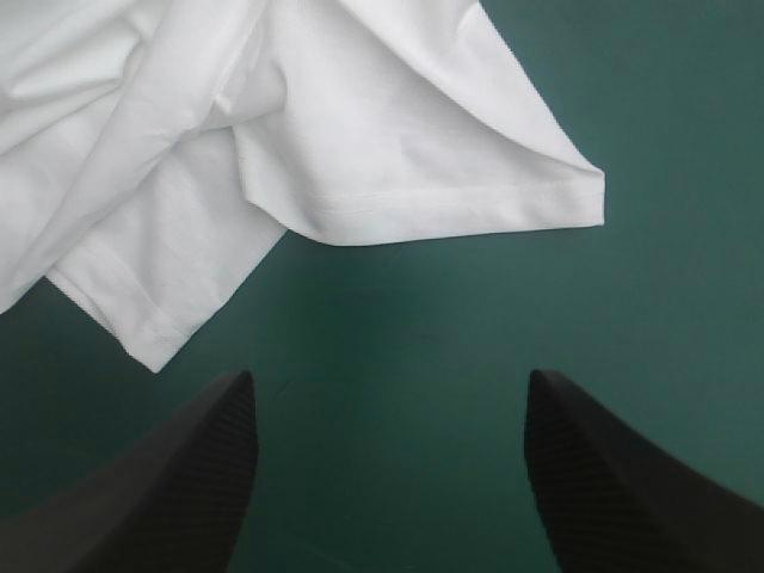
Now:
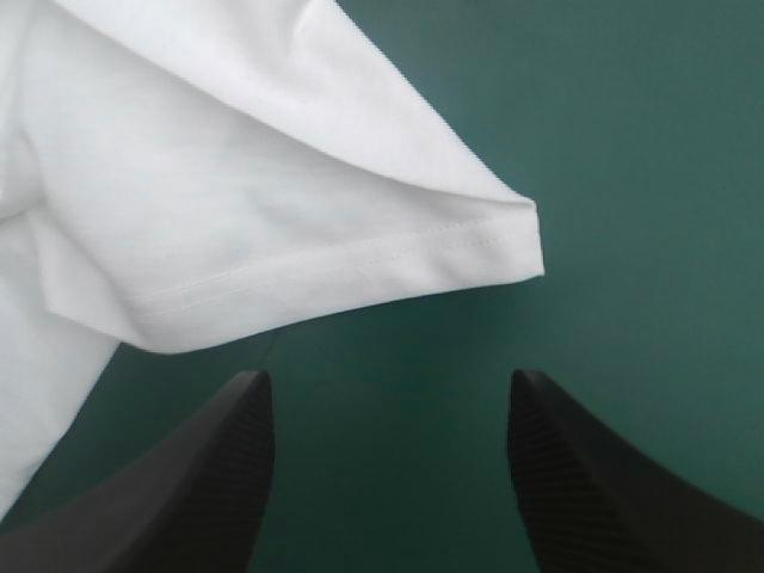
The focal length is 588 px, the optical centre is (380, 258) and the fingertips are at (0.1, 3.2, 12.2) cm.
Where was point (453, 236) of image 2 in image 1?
[542, 190]
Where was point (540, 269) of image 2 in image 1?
[601, 220]
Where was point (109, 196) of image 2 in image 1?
[320, 120]
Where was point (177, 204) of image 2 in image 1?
[362, 135]
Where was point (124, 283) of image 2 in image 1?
[321, 184]
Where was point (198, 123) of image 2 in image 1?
[379, 82]
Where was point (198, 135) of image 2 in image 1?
[375, 91]
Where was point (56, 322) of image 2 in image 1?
[237, 214]
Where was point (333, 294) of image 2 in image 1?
[449, 222]
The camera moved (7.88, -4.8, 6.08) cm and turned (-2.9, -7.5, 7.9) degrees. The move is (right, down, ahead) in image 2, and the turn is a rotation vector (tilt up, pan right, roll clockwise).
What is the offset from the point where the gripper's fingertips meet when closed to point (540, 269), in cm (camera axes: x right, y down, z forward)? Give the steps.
Match in image 1: (601, 220)
Lens distortion: small
Without the rotation = (601, 220) rotated by (2.9, 7.5, -7.9) degrees = (685, 149)
Shift in x = 685 - 540 = 145 px
Pixels from centre = 685 - 380 = 305 px
Depth = (focal length · move right - pixels from centre · move ahead) / shift = (588 · 7.88 - 305 · 6.08) / 145 = (4633.44 - 1854.4) / 145 = 2779.04 / 145 = 19.2 cm
Right of the camera = (x - centre x) · depth / focal length = (540 - 380) · 19.2 / 588 = 5.2 cm
Down from the camera = (y - centre y) · depth / focal length = (269 - 258) · 19.2 / 588 = 0.4 cm
From the fingertips = (right, down, depth) - fingertips = (5.2, 0.4, 19.2) - (0.1, 3.2, 12.2) = (5.1, -2.8, 7.0) cm
Between the fingers? no
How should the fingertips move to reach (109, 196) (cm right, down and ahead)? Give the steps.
Match in image 1: (320, 120)
Lens distortion: small
Without the rotation = (320, 120) rotated by (2.9, 7.5, -7.9) degrees = (376, 94)
Shift in x = 376 - 109 = 267 px
Pixels from centre = 376 - 380 = -4 px
Depth = (focal length · move right - pixels from centre · move ahead) / shift = (588 · 7.88 - (-4) · 6.08) / 267 = (4633.44 - (-24.32)) / 267 = 4657.76 / 267 = 17.4 cm
Right of the camera = (x - centre x) · depth / focal length = (109 - 380) · 17.4 / 588 = -8.0 cm
Down from the camera = (y - centre y) · depth / focal length = (196 - 258) · 17.4 / 588 = -1.8 cm
From the fingertips = (right, down, depth) - fingertips = (-8.0, -1.8, 17.4) - (0.1, 3.2, 12.2) = (-8.1, -5.0, 5.2) cm
Between the fingers? no
